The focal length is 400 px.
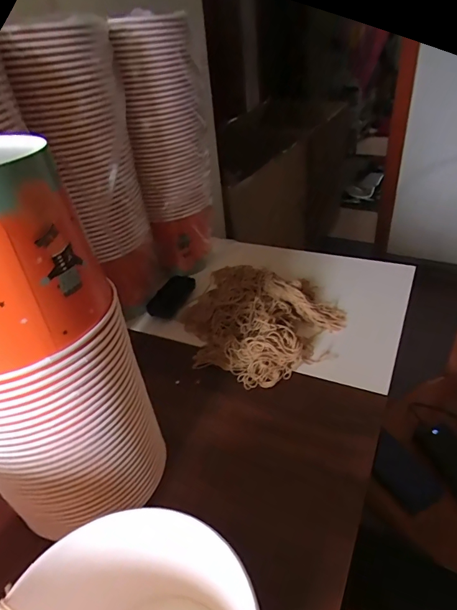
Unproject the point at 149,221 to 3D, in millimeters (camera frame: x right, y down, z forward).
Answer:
(-136, -144, 702)

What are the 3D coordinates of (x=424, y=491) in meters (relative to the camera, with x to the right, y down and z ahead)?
(0.353, 0.335, 0.708)

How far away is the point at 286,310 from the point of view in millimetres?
645

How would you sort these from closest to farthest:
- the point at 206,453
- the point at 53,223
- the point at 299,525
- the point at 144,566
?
the point at 53,223 → the point at 144,566 → the point at 299,525 → the point at 206,453

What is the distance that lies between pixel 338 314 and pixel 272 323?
0.491 feet

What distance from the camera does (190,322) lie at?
2.230ft

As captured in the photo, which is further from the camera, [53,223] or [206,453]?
[206,453]

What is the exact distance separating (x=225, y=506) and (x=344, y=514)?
130 mm

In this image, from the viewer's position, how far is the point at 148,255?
2.265ft

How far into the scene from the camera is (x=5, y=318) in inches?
10.91

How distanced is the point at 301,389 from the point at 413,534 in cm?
36.0

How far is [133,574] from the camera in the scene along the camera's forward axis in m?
0.321

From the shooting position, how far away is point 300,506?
17.17 inches

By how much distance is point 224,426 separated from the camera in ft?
1.726

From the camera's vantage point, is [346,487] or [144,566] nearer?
[144,566]

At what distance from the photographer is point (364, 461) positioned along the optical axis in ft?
1.498

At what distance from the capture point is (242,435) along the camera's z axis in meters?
0.509

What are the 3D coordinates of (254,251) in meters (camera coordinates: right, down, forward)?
(0.060, -0.121, 0.908)

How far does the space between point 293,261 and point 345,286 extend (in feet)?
0.453

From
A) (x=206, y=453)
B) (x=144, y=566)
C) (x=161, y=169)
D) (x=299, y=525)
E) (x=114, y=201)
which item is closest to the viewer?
(x=144, y=566)

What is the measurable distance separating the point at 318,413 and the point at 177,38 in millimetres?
552

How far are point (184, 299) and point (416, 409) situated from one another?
0.548 meters

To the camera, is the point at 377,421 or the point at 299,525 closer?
the point at 299,525
